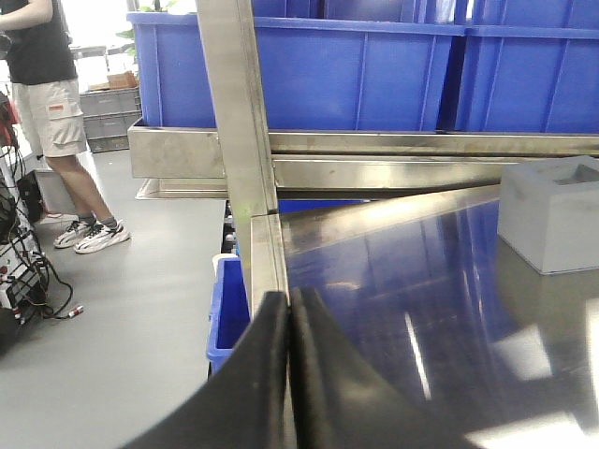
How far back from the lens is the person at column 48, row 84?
About 209 cm
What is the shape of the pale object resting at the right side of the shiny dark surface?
Boxy, with a recessed top
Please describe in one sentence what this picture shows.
The picture shows an indoor workspace with a shiny dark surface in a metal frame, a pale box on its right side, large blue containers behind it, and a partly visible person in light shorts standing at the left near some cables.
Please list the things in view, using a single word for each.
Person, shoes, shorts, bins, box, cables, table, floor
